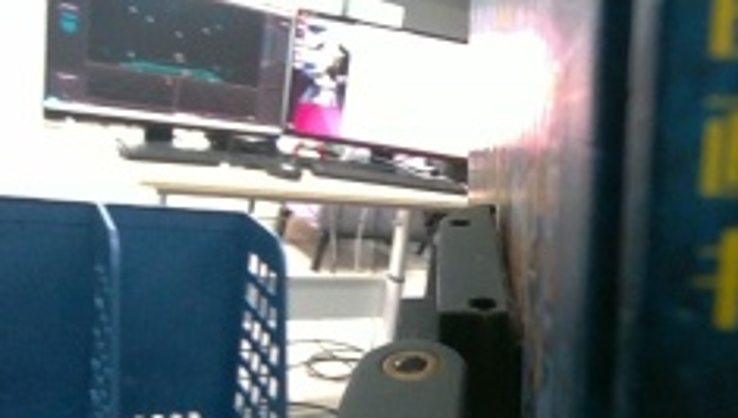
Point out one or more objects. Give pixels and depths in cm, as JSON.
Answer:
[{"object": "rack", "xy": [23, 369], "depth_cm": 41.1}]

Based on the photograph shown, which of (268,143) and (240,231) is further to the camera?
(268,143)

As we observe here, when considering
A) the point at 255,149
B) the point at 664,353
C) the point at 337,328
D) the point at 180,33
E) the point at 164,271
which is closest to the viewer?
the point at 664,353

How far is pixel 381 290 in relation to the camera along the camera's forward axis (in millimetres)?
2311

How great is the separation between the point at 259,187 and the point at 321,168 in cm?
33.7

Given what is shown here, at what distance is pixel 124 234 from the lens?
42.0 cm

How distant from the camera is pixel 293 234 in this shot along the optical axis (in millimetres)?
4294

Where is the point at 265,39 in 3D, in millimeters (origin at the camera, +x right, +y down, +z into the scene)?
(-276, -467, 2020)

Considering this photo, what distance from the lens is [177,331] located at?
445 millimetres

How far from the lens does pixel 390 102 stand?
2.13 metres

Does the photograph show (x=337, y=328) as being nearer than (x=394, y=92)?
No

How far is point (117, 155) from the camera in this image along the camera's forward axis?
5.893 ft

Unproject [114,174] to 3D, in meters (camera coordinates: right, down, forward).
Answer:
(-0.588, -0.076, 1.739)

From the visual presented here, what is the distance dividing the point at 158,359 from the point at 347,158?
1718 millimetres

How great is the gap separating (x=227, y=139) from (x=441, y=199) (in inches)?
24.39

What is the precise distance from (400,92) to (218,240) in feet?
5.70

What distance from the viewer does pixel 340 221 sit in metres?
3.27

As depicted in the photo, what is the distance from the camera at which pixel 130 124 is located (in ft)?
6.08
